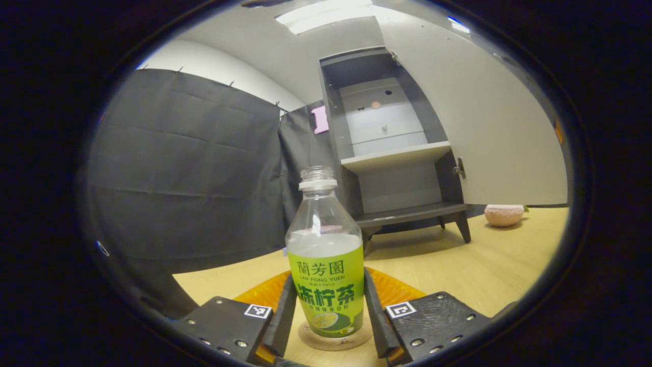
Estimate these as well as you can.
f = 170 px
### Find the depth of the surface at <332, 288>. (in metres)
The depth is 0.090 m.

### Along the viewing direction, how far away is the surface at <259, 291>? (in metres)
Its depth is about 0.087 m.

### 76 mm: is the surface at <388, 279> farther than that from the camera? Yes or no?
yes

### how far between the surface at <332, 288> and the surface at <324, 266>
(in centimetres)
It's about 2.0 cm.

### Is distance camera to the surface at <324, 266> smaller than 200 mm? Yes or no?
yes

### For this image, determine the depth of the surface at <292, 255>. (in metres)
Roughly 0.100 m.

